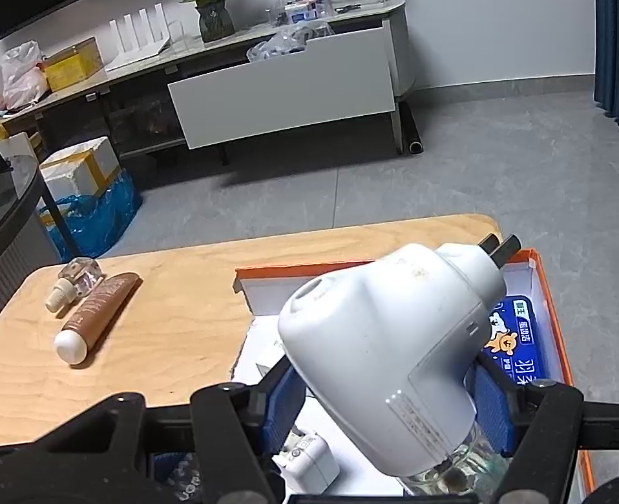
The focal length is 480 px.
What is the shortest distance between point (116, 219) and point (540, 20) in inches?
61.16

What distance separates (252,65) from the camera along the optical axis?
119.3 centimetres

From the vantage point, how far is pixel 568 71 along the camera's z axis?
1495mm

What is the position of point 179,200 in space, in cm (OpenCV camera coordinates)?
(-42.1, -16.2, 151.6)

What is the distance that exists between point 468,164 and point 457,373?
4.166 feet

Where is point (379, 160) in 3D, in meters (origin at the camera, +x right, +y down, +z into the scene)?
(0.205, -0.271, 1.408)

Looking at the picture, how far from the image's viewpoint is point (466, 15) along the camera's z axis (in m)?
1.449

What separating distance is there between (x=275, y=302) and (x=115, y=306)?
7.05 inches

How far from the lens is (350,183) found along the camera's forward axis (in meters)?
1.341

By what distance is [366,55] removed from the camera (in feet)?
3.776

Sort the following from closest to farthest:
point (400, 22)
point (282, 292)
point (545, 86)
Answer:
1. point (282, 292)
2. point (400, 22)
3. point (545, 86)

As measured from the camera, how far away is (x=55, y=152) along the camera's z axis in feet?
4.652

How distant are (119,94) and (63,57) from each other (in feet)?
1.087

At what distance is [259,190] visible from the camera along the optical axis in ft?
4.705

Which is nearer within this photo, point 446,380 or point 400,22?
point 446,380

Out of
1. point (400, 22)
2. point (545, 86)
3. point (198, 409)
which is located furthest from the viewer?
point (545, 86)

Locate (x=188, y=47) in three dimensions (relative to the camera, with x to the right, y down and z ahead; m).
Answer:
(-0.396, -0.632, 1.390)

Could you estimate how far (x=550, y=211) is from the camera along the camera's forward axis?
3.380 feet

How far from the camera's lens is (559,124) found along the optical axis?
1.372m

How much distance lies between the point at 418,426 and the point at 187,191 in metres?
1.532

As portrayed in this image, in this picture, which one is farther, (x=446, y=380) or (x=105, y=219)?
(x=105, y=219)

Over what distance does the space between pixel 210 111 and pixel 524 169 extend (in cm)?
87.7
